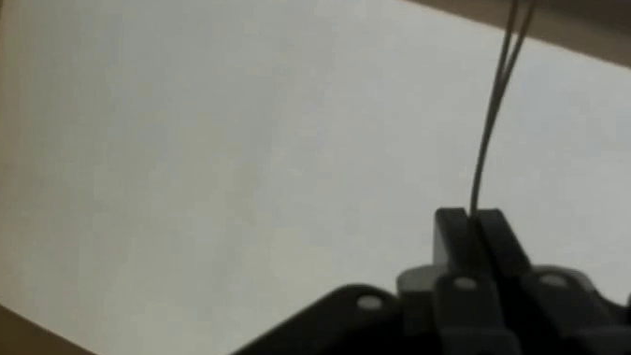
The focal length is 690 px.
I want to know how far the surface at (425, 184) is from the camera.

roughly 24 cm

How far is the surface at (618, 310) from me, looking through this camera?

roughly 12 cm

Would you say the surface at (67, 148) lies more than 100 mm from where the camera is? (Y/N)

Y

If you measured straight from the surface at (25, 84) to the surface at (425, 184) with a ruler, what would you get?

roughly 16 cm

